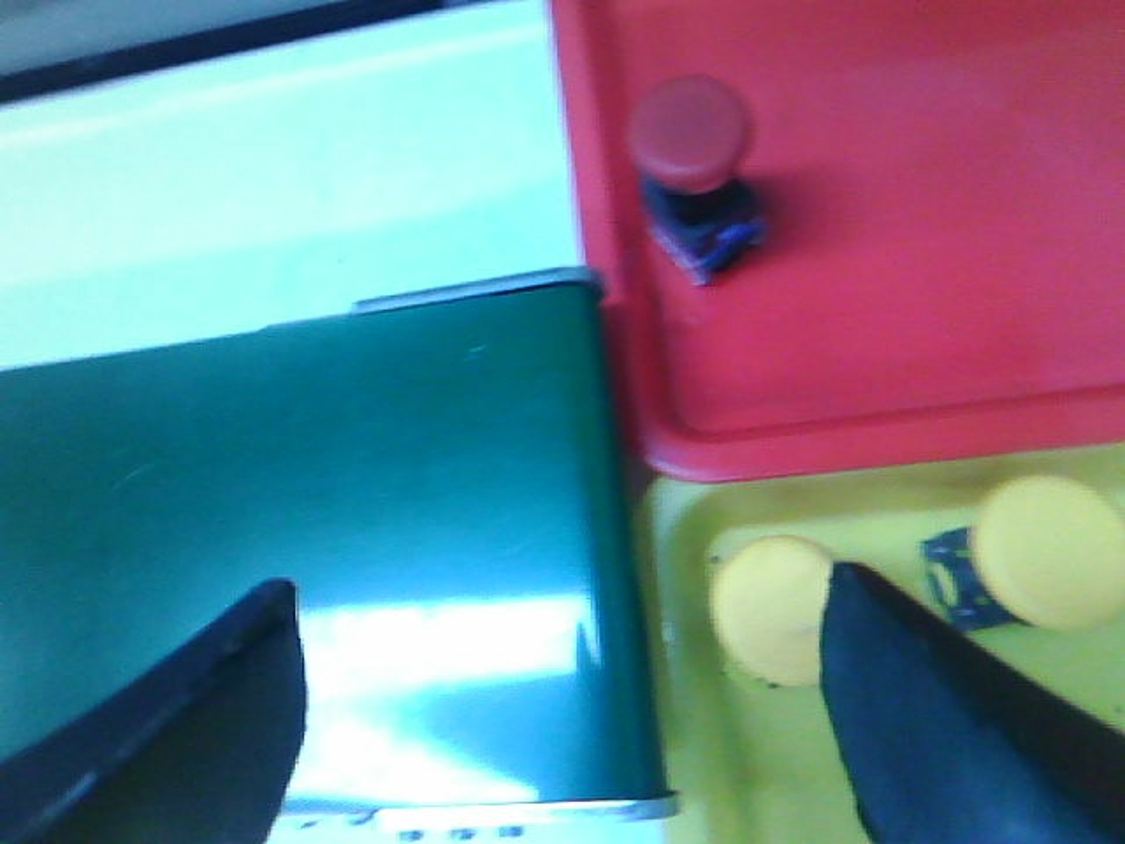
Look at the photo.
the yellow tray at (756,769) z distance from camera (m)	0.284
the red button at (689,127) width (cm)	3.6
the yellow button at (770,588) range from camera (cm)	22.6
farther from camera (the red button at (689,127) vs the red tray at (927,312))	red tray
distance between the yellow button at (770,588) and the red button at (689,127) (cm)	13.9
